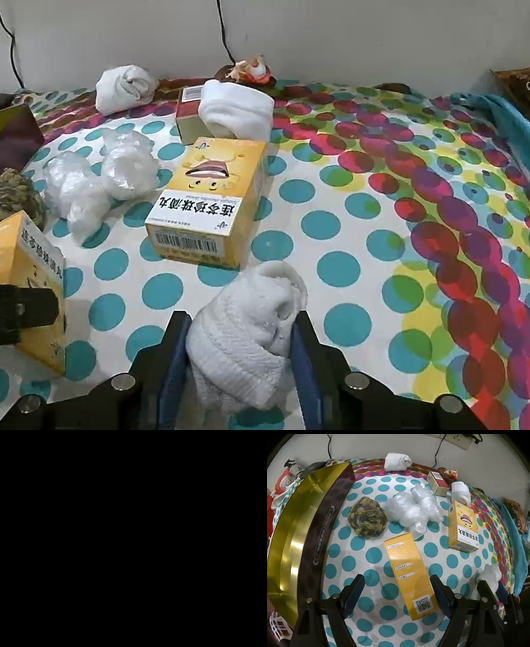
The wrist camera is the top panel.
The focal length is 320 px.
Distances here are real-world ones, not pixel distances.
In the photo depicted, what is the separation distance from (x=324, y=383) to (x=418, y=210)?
0.166 meters

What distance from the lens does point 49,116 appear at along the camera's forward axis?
36.4 centimetres

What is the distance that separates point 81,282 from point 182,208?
8.3cm

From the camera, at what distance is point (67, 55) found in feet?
1.235

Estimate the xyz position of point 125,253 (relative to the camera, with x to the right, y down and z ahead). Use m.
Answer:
(-0.088, 0.024, 0.191)

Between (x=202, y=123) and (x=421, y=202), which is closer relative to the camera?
(x=421, y=202)

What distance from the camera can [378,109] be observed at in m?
0.297

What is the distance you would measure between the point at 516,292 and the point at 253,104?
0.716 feet

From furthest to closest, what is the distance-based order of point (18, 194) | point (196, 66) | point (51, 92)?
point (51, 92), point (196, 66), point (18, 194)

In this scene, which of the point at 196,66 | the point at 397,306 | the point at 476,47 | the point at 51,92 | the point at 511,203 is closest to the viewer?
the point at 397,306

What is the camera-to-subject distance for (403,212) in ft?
0.666

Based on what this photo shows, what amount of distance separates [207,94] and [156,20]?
0.698ft

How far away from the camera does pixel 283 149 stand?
10.05 inches

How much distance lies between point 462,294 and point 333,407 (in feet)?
0.443

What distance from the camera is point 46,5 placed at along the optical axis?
0.312 metres

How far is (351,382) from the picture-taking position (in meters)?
0.072

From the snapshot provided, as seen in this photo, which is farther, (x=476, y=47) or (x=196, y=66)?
(x=196, y=66)

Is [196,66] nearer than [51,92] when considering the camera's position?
Yes

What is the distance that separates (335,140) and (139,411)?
24.3 cm

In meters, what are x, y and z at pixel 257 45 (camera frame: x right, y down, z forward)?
(-0.005, -0.195, 0.335)

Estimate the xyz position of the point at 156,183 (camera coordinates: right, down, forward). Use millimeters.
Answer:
(-75, -23, 215)

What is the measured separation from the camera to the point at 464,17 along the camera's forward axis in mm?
246

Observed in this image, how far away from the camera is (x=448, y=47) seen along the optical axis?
0.912ft
